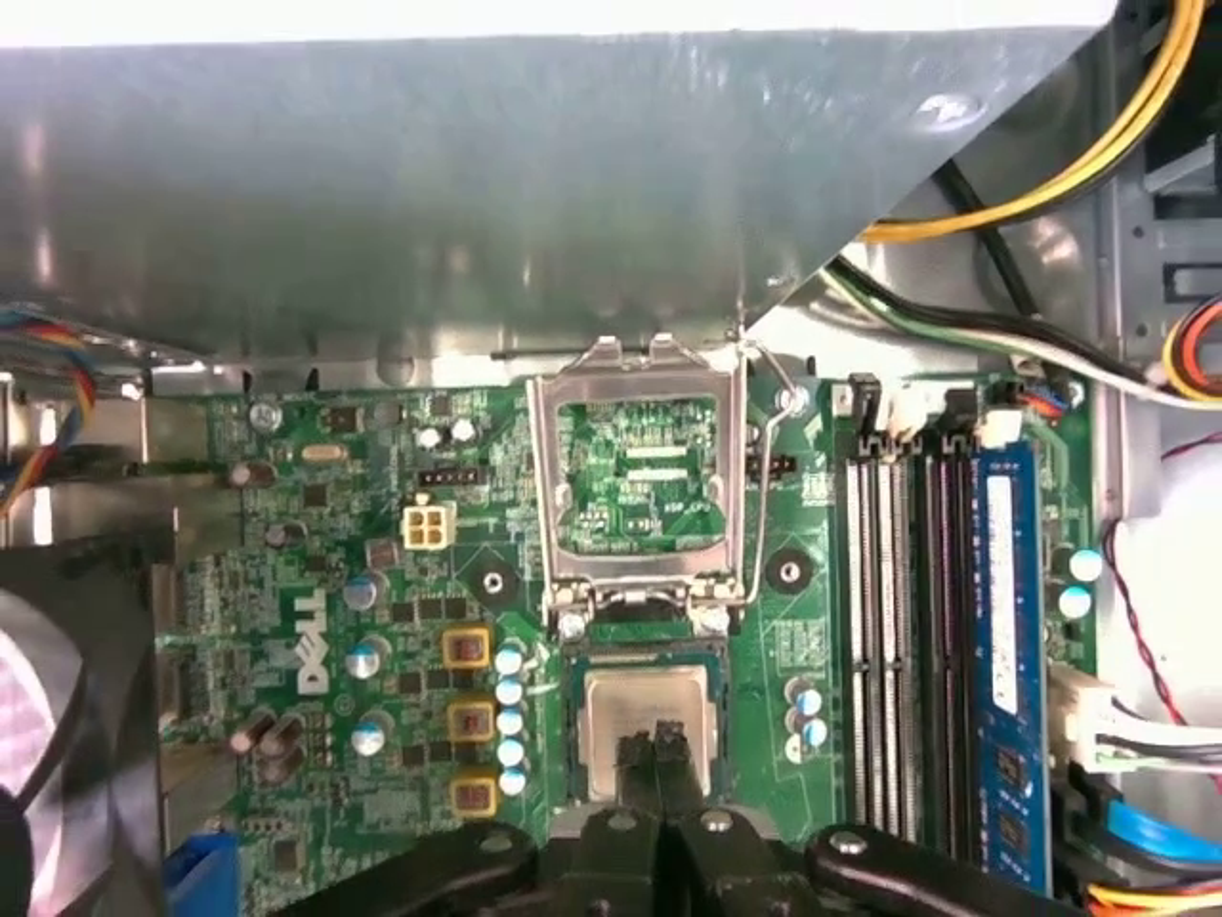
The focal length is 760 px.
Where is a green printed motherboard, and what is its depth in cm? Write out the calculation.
Position in the image: (388, 667)
Edge pixels: (178, 658), (849, 627)
Apparent size = sqrt((849 - 178)^2 + (658 - 627)^2) = 672 px
Physical size ≈ 17.0 cm
Depth = focal length * physical size / apparent size = 760 * 17.0 / 672 = 19.2 cm
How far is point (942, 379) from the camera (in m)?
0.195
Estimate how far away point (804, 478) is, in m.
0.194
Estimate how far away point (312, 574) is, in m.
0.190
